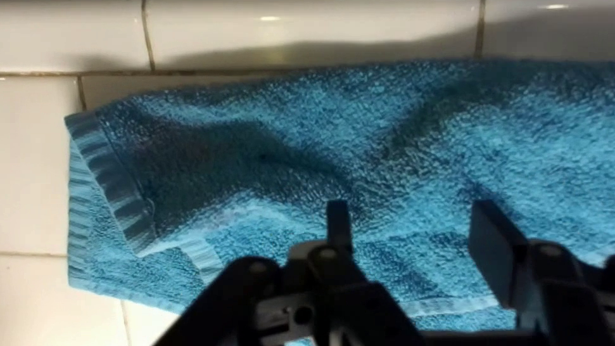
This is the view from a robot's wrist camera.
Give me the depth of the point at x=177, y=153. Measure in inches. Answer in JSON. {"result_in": 8.3}
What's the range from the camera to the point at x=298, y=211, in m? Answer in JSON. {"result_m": 0.204}
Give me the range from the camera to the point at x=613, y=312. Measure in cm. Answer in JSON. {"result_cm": 11.3}
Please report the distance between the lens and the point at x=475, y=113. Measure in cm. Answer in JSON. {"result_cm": 18.1}
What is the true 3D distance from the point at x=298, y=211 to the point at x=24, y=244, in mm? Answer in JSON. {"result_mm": 184}
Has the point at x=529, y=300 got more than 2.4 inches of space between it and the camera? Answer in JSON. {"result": true}
